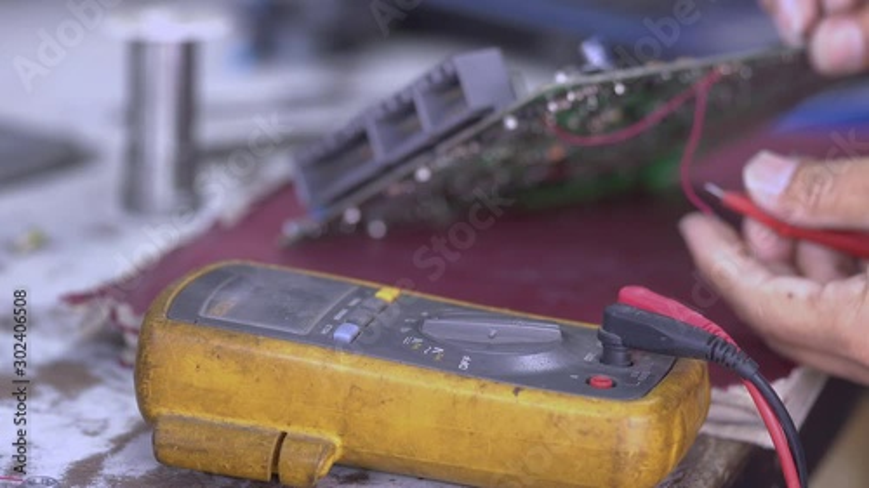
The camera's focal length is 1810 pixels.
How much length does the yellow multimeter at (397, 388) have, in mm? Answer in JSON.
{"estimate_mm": 172}

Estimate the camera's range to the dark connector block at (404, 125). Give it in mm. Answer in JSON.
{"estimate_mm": 687}

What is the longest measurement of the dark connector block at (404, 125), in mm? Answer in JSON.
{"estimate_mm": 90}

